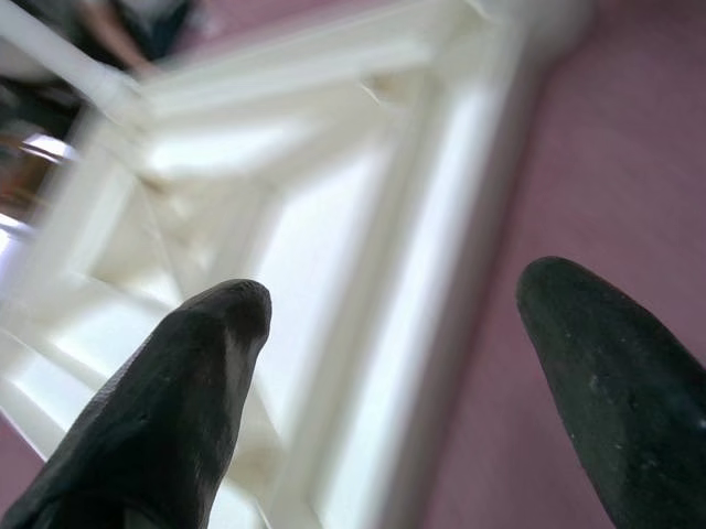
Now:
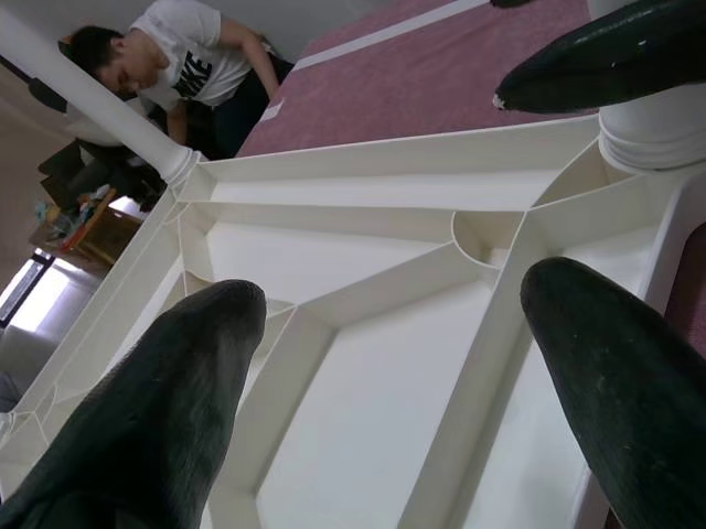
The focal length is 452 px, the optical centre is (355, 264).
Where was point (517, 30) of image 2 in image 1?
out of view
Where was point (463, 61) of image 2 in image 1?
out of view
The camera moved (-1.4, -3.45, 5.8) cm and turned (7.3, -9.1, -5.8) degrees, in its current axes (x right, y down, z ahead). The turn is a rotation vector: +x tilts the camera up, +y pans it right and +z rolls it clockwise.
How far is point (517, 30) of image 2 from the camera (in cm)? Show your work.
In image 1: out of view, so can't triangulate
Estimated depth ≈ 32.0 cm
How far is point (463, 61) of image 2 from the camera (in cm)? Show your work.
In image 1: out of view, so can't triangulate
Estimated depth ≈ 34.3 cm
